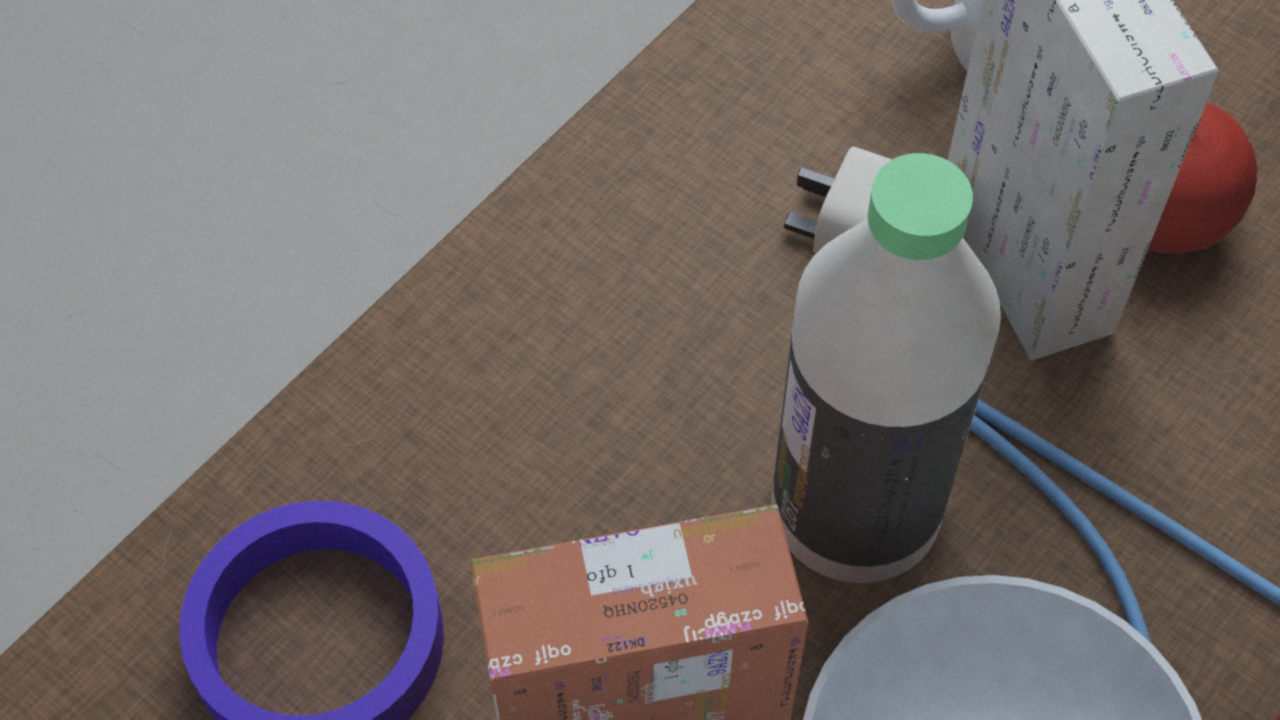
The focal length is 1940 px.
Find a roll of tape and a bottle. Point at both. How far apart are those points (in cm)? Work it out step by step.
Roll of tape: pixel (297, 537), depth ≈ 73.4 cm
Bottle: pixel (884, 377), depth ≈ 61.1 cm
Gap in the image plane ≈ 21.6 cm
Depth gap = 73.4 - 61.1 = 12.3 cm
Straight-line distance = √(gap in the image plane² + depth gap²) = √(21.6² + 12.3²) = 24.9 cm
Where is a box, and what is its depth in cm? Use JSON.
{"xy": [1074, 153], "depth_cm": 68.7}
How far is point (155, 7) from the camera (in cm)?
210.9
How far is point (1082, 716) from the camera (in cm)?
70.1
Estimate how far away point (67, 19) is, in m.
2.100
